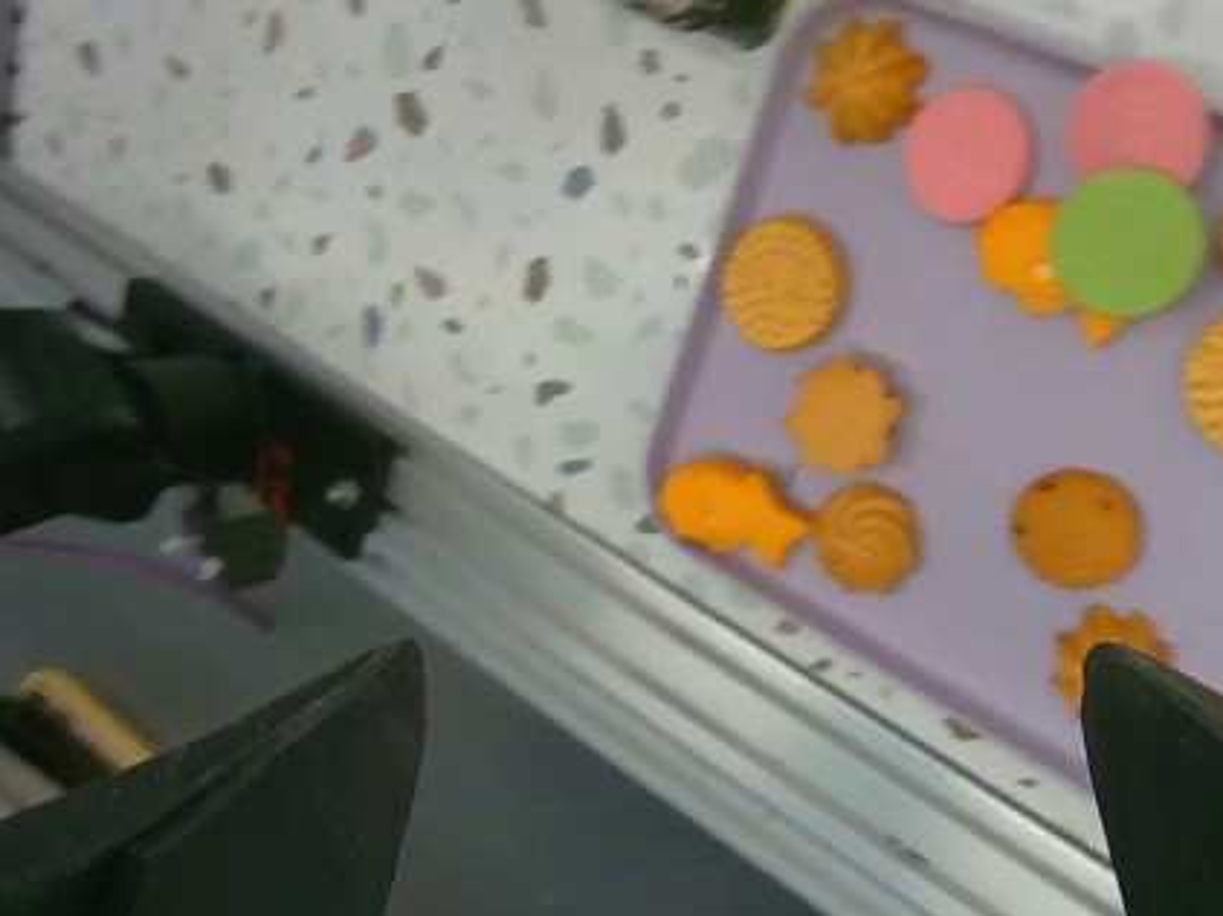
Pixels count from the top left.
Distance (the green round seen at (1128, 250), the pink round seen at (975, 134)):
7 centimeters
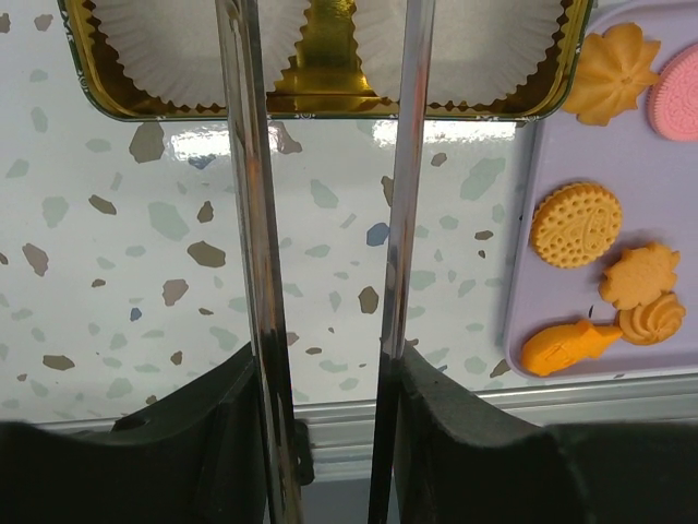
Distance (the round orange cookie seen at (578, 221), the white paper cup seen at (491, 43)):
10 centimeters
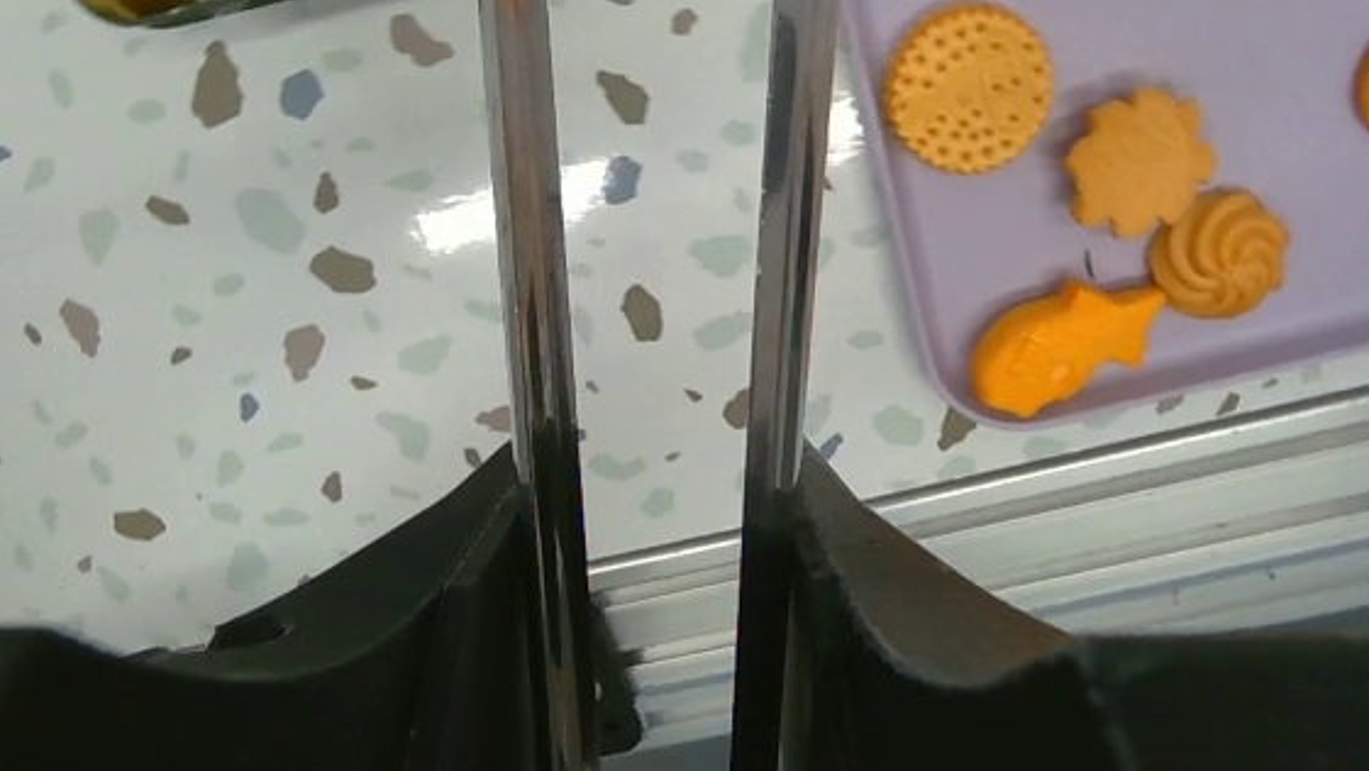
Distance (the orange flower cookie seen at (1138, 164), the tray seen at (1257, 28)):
5 centimeters
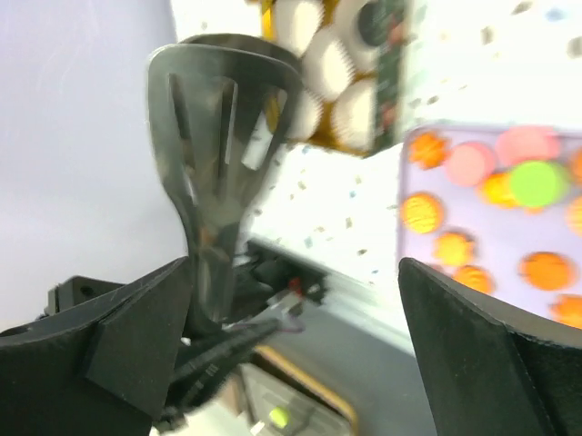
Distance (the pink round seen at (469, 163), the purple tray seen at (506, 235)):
8 centimeters
